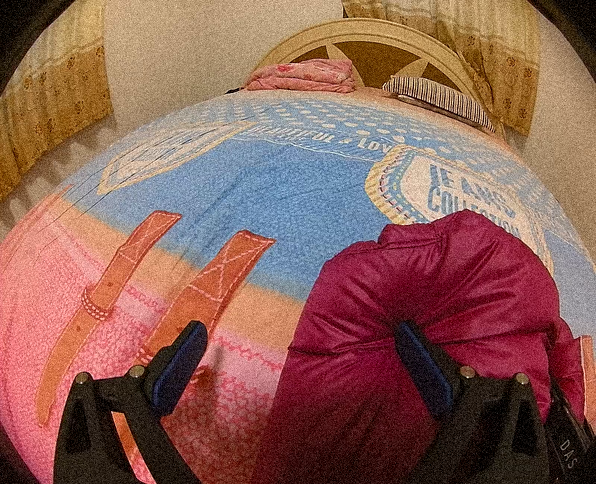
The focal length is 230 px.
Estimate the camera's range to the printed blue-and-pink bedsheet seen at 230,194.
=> 24.3 cm
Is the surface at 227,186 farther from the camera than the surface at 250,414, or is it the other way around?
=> The surface at 227,186
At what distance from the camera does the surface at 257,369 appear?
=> 12.1 cm
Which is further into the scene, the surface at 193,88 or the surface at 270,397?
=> The surface at 193,88
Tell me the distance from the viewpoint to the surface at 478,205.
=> 25.0 cm
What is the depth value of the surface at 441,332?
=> 9.4 cm
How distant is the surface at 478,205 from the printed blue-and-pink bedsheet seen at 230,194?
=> 33.5 cm
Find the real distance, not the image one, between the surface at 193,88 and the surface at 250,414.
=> 226.1 cm
